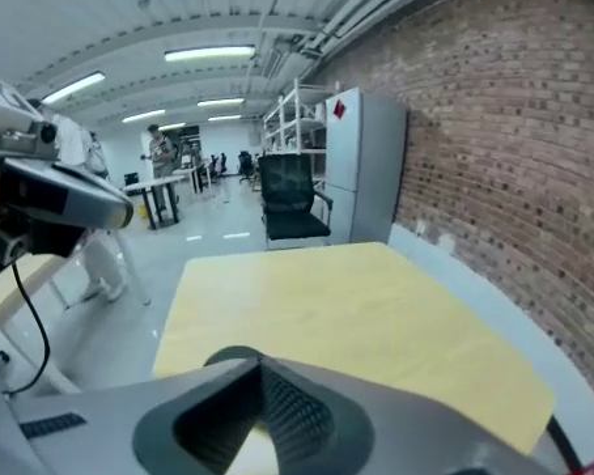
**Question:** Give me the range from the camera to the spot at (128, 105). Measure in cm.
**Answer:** around 340.6 cm

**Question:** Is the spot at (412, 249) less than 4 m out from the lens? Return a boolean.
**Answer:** true

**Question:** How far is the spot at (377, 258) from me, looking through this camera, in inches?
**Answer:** around 21.1 in

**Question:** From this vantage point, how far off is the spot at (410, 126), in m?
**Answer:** around 1.616 m

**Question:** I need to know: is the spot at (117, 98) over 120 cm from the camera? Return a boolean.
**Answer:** true

